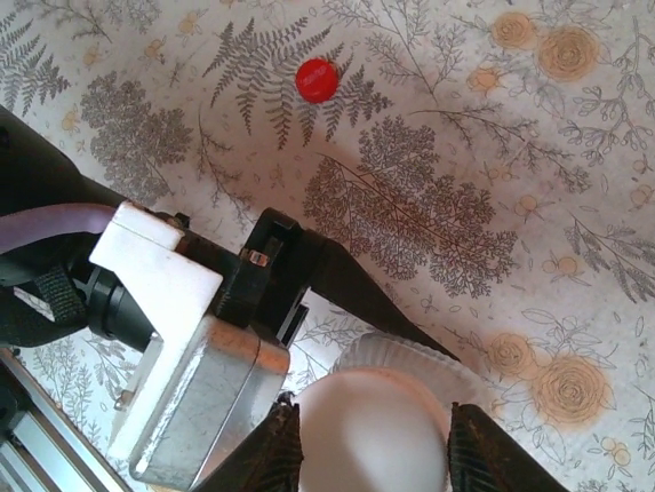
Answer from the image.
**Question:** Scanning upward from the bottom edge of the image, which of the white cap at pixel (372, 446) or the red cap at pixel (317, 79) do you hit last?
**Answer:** the red cap

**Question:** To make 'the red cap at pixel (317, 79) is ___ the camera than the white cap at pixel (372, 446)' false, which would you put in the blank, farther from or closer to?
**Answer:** closer to

